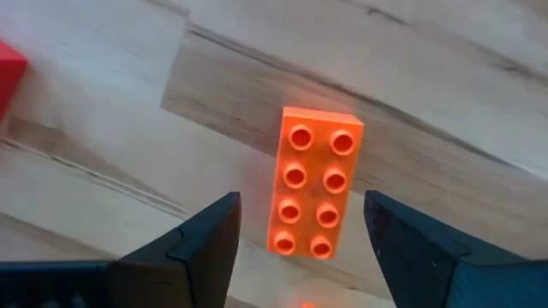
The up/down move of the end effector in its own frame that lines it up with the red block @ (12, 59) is five centimetres up.
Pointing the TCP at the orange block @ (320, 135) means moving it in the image up.
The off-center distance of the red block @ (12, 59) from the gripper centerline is twelve centimetres left.
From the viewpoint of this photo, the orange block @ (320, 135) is eleven centimetres away.
